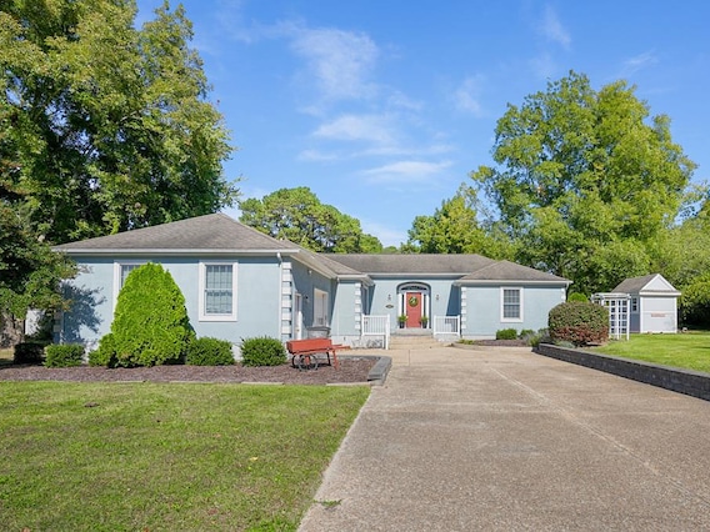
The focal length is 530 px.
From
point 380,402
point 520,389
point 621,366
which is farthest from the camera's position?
point 621,366

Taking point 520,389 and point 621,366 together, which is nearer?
point 520,389

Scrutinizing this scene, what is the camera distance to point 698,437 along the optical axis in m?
6.57

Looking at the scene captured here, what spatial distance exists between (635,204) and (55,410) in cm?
3132

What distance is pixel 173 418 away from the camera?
718cm

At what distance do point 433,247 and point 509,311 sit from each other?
23638 mm

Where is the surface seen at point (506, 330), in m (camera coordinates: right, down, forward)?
(6.95, 2.95, 24.49)

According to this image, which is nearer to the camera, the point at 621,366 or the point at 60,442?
the point at 60,442

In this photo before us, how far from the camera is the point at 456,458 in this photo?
5.56 metres

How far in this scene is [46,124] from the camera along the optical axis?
20.9 meters

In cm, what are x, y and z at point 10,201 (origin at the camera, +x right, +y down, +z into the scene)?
(-973, -182, 1503)

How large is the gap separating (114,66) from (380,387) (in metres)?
16.5

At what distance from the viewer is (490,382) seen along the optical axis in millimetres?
11755

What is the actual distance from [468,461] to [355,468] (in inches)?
47.1

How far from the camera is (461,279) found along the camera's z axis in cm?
2587

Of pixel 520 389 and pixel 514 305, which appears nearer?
pixel 520 389

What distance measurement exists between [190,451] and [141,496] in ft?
4.49

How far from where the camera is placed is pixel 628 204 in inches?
1199

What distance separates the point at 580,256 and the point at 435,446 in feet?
92.1

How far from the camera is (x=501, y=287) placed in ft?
83.1

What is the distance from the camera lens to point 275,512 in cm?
388

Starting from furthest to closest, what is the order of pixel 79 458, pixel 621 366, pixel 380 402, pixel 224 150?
pixel 224 150 > pixel 621 366 > pixel 380 402 > pixel 79 458

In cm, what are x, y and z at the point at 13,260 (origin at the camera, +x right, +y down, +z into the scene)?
(-864, -14, 1345)
